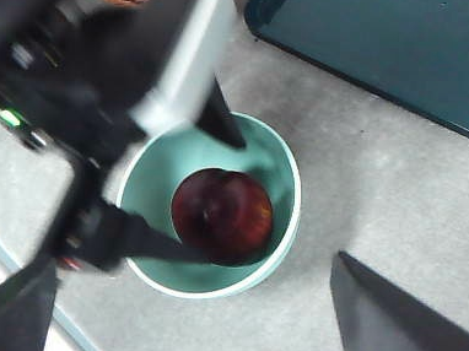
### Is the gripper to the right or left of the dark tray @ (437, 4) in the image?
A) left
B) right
A

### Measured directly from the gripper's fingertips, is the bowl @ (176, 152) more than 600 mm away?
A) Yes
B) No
B

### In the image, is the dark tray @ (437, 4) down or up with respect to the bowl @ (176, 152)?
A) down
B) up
B

